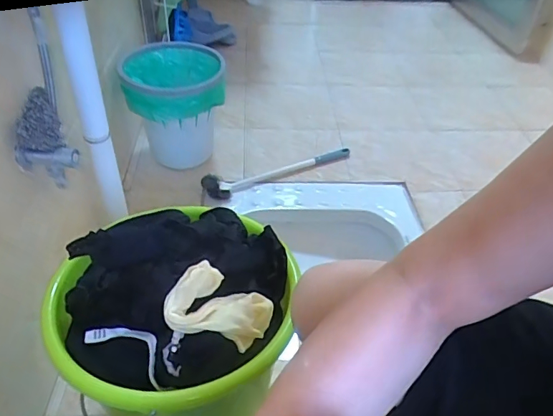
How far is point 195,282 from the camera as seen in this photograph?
512mm

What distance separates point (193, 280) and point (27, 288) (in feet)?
1.012

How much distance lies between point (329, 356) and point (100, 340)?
35.9 cm

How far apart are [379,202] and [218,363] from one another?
809mm

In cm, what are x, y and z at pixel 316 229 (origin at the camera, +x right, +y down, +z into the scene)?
(10.7, 5.6, 120.2)

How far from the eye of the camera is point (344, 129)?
1.431m

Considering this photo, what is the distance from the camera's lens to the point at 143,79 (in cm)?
118.5

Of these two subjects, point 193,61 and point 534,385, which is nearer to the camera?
point 534,385

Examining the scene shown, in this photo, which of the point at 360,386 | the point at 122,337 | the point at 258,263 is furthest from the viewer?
the point at 258,263

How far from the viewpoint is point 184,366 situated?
52.0cm

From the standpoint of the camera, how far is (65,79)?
2.521 ft

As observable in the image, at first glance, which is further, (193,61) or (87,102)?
(193,61)

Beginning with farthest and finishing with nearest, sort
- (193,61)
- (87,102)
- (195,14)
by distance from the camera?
(195,14) > (193,61) > (87,102)

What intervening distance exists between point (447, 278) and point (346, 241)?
906mm

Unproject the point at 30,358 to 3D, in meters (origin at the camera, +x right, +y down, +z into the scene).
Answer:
(-0.375, 0.230, 0.694)

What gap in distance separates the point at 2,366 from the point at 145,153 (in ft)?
2.350

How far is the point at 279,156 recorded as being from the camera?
1.346m

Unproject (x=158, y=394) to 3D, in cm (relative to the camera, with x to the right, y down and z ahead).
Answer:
(-12.4, 19.7, 48.1)

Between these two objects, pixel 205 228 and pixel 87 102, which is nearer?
pixel 205 228

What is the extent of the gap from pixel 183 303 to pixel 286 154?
0.880m

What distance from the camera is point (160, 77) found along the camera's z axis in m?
1.202

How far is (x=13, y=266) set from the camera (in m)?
0.632

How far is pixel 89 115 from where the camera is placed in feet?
2.706
